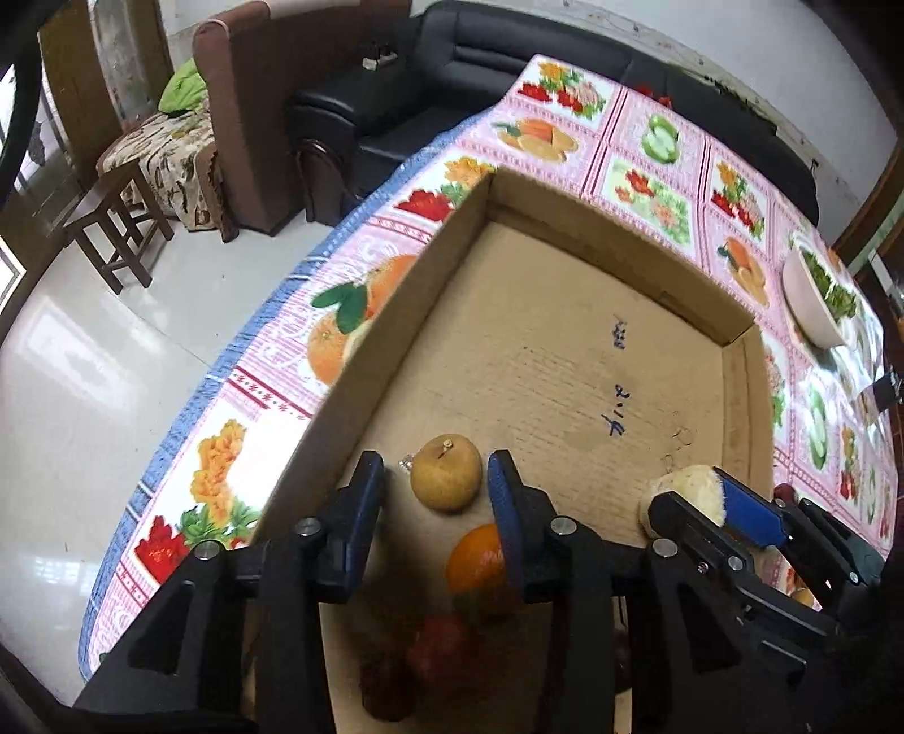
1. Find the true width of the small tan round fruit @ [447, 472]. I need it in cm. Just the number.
2.4
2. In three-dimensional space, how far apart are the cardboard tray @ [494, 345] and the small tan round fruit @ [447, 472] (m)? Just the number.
0.073
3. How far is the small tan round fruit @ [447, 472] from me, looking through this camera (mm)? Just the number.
113
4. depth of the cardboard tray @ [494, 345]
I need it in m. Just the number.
0.163
